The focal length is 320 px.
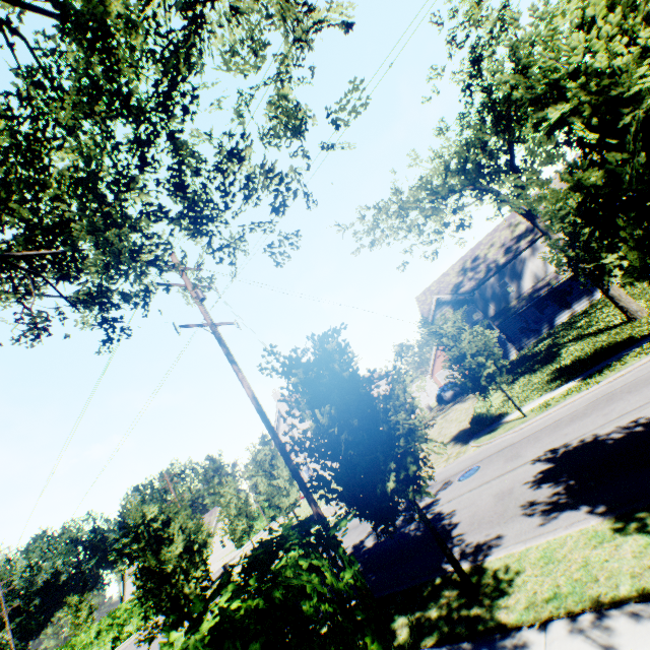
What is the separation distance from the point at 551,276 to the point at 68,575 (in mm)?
111934

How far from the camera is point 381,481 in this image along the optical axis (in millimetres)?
6285

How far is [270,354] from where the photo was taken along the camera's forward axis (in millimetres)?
8070

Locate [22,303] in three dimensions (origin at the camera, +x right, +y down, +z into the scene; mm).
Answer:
(-8142, -588, 8758)

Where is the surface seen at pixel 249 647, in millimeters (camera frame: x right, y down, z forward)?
(-660, 2812, 2834)

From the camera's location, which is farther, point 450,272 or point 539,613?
point 450,272

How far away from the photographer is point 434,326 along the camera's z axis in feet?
54.2

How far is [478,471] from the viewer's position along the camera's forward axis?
12.7 metres

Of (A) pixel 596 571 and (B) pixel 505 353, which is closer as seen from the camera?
(A) pixel 596 571

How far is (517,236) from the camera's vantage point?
30703 mm

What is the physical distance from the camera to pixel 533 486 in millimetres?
8898

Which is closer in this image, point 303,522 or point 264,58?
point 303,522

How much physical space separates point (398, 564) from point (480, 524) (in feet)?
9.59

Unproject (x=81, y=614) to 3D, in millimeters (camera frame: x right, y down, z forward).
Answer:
(-37445, 44637, 50031)

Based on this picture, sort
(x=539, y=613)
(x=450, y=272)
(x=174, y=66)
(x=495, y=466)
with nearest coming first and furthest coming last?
(x=174, y=66) < (x=539, y=613) < (x=495, y=466) < (x=450, y=272)

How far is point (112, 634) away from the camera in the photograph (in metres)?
35.4

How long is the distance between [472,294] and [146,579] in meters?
30.1

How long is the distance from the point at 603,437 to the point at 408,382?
19.7 ft

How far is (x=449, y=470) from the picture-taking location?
1545 centimetres

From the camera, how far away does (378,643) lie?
3.55 meters

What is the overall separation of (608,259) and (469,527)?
10.8 meters

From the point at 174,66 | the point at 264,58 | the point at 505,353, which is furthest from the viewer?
the point at 505,353

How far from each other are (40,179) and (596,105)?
8.33 m
